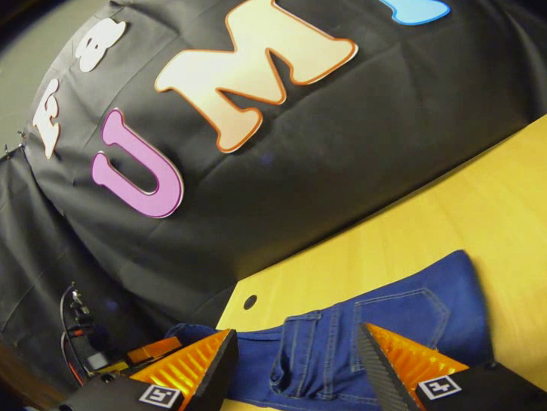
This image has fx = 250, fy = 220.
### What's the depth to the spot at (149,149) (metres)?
approx. 0.517 m

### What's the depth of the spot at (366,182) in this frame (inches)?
approx. 20.1 in

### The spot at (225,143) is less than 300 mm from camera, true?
no

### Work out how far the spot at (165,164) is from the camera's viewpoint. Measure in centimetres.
approx. 52.9 cm

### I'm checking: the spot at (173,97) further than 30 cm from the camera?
yes

